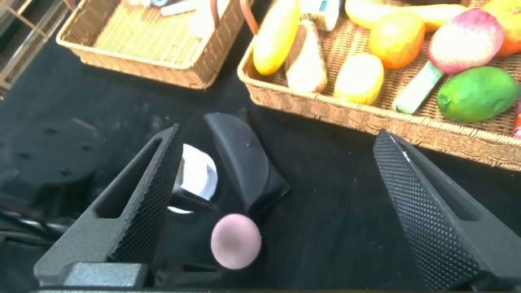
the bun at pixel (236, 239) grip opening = 66 millimeters
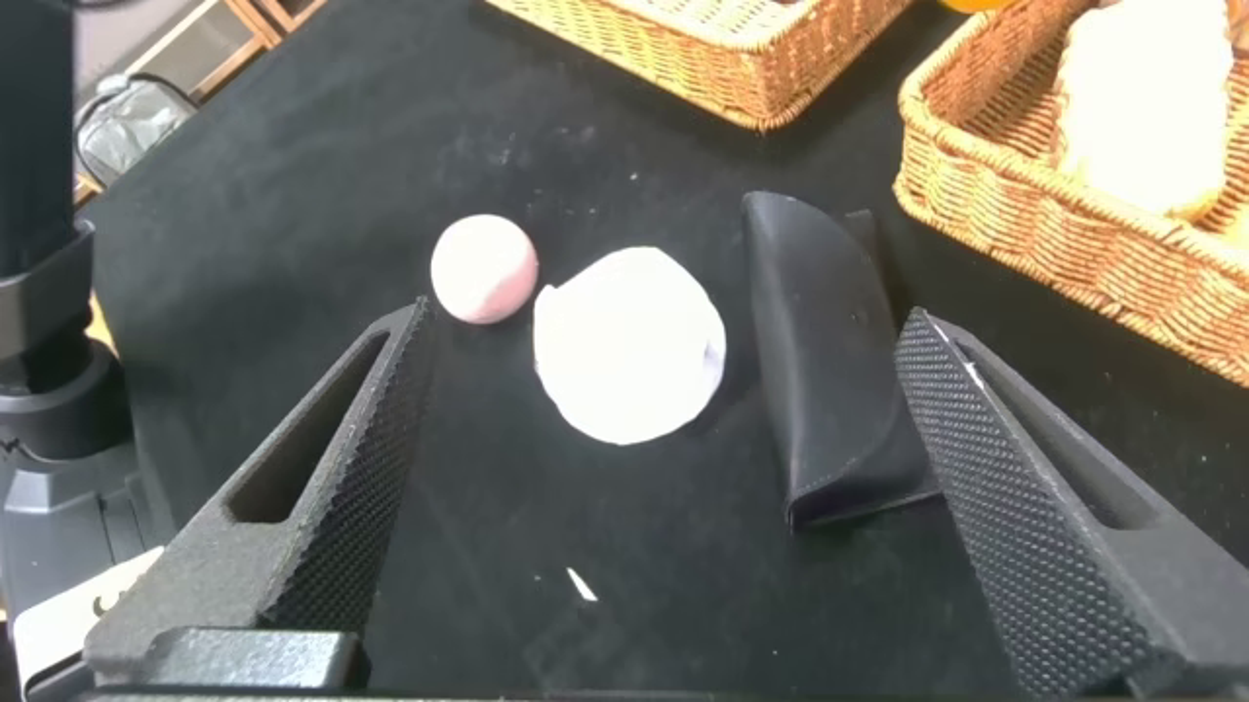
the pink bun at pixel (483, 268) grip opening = 67 millimeters
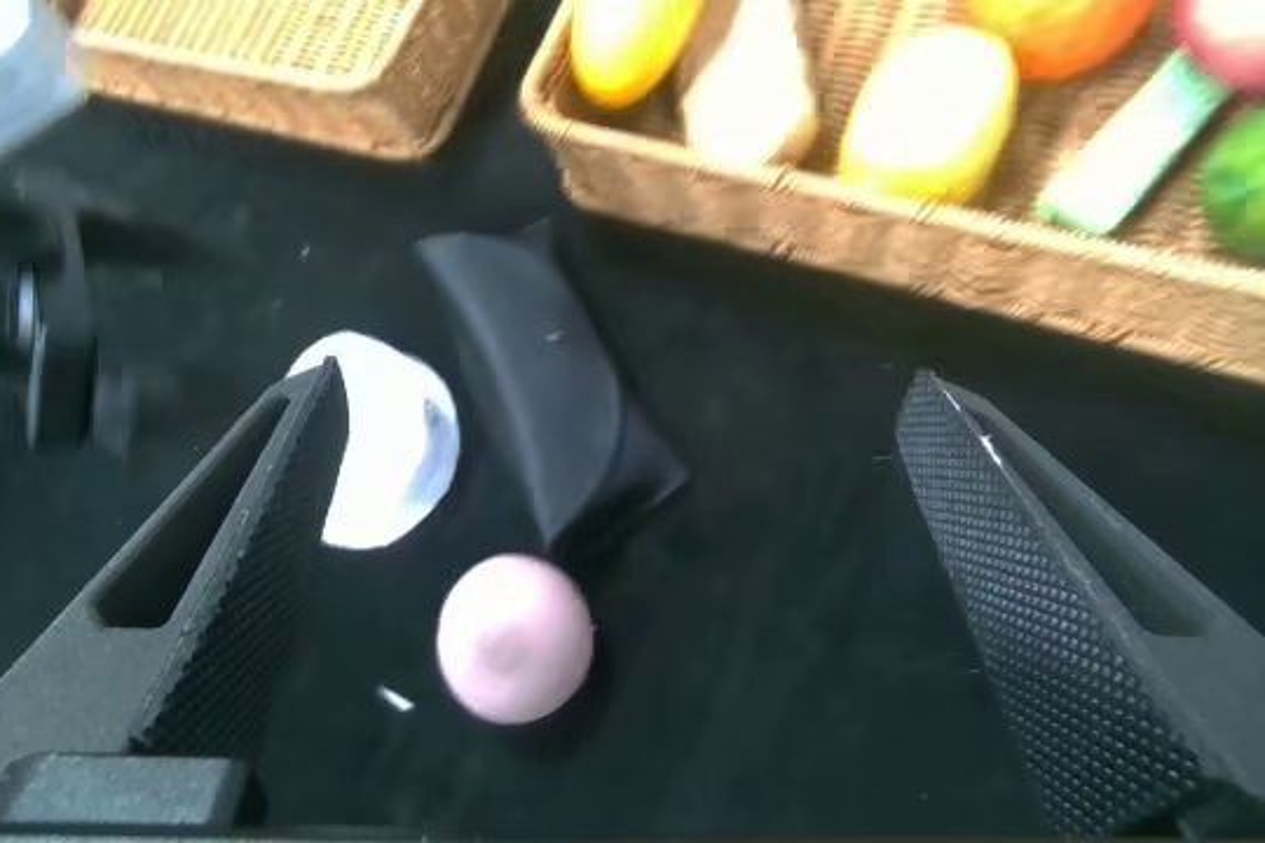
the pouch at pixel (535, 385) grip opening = 67 millimeters
